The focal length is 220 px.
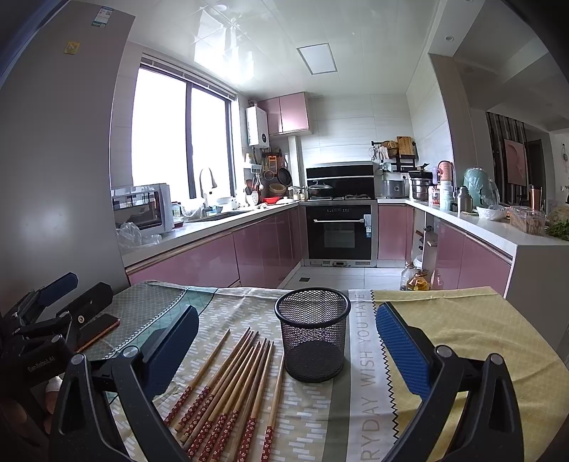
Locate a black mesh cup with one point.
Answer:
(313,334)

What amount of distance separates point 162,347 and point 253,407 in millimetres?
191

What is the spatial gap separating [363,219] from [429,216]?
2.921 feet

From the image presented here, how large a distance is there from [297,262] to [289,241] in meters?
0.359

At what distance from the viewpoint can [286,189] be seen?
9.509 ft

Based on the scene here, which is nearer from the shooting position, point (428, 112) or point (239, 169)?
point (428, 112)

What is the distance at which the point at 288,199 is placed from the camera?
260.7cm

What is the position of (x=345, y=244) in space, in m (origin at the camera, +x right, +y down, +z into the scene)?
(0.691, -0.020, 2.463)

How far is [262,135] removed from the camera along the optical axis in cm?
250.2

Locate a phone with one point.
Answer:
[100, 331]

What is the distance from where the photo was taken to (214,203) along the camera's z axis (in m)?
1.870

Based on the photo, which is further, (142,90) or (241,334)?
(142,90)

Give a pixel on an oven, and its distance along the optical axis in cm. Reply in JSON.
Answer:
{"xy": [340, 231], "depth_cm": 243.5}

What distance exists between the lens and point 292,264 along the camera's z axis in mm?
2416

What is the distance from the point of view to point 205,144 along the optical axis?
195.8cm

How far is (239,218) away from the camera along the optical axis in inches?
52.91

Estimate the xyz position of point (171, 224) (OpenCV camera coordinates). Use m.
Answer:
(-0.568, -0.106, 0.980)

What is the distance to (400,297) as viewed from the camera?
0.391 metres

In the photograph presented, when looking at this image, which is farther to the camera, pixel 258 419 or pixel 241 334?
pixel 241 334

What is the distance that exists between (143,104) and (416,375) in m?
1.932
